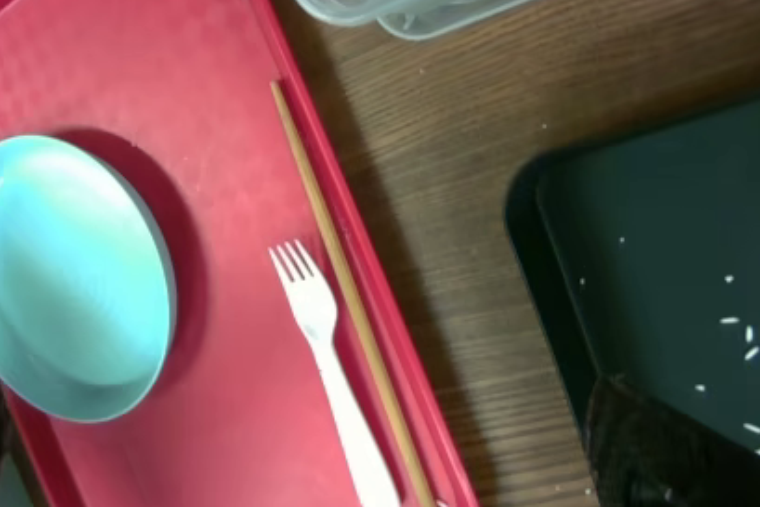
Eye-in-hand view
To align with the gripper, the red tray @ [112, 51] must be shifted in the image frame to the right.
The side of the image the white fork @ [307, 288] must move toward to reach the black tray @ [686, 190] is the right.
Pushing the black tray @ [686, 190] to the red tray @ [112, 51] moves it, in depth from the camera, farther
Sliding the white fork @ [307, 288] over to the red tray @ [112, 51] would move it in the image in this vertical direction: up.
